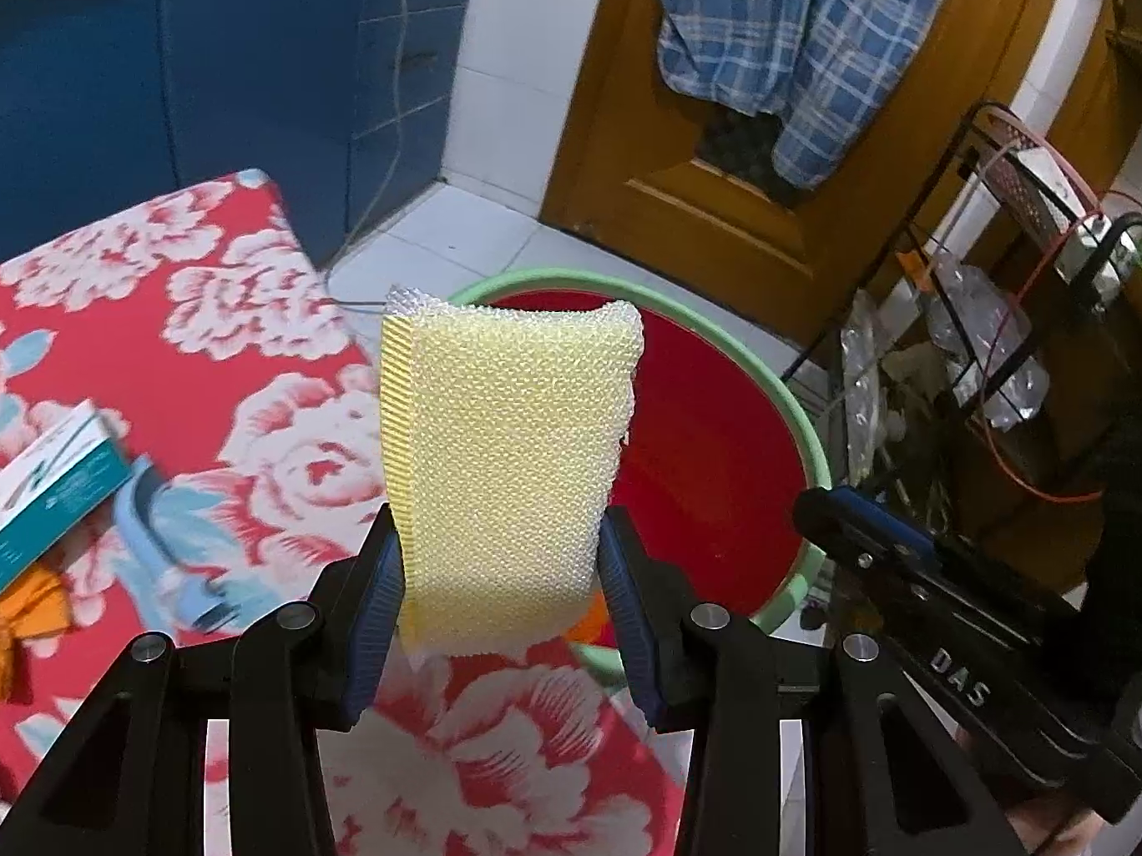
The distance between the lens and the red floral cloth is 13.3 centimeters.
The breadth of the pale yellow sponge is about 4.8 centimeters.
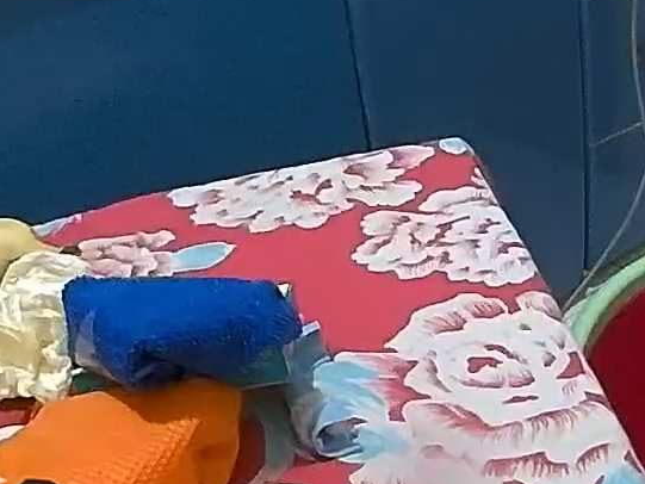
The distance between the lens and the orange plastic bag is 21.6 centimeters.
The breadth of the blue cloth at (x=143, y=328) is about 3.4 centimeters.
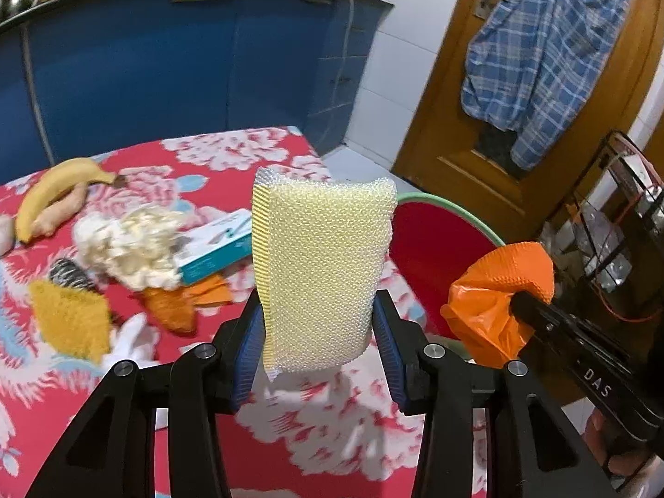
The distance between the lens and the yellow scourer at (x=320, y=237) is 10.0 centimeters.
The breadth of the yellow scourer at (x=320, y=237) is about 4.8 centimeters.
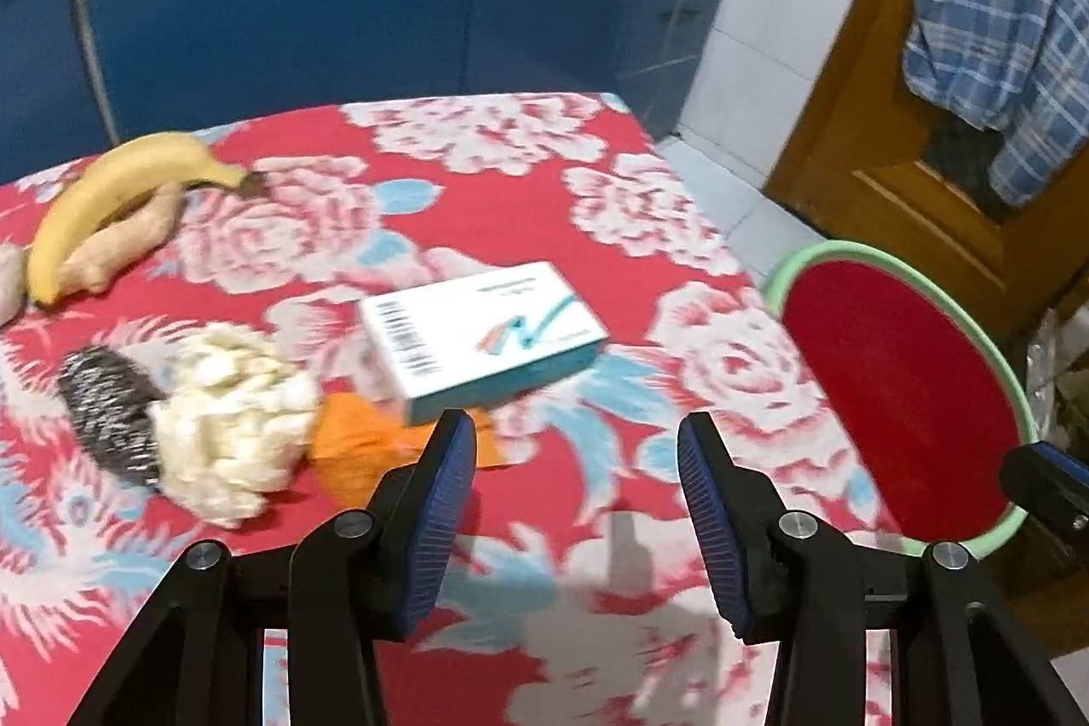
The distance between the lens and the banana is 21.9 centimeters.
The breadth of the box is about 5.2 centimeters.
